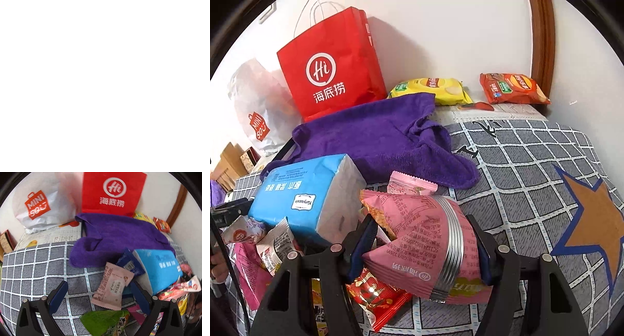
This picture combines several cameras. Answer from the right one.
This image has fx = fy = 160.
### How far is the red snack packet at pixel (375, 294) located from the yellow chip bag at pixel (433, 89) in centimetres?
~36.4 centimetres

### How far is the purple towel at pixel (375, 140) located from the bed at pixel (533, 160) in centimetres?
~24.1 centimetres

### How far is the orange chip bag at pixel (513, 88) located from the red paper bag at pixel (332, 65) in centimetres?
~42.8 centimetres

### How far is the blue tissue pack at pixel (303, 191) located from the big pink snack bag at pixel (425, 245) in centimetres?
~11.5 centimetres

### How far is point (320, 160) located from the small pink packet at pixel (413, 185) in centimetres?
~10.1 centimetres

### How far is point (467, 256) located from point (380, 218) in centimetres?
~5.7 centimetres

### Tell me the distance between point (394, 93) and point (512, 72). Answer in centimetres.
~36.0 centimetres

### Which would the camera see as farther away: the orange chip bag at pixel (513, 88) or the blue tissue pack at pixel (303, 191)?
The orange chip bag

